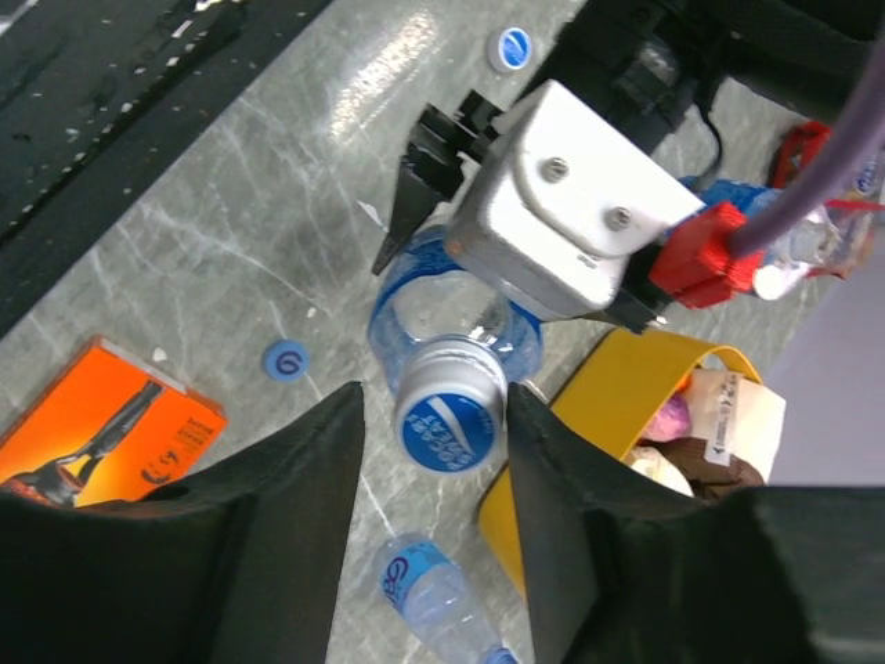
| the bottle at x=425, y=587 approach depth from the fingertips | 4.4 centimetres |
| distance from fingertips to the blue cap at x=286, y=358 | 28.5 centimetres |
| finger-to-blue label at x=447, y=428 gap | 1.3 centimetres |
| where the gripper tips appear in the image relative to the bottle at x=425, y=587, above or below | above |
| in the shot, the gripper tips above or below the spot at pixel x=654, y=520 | above |
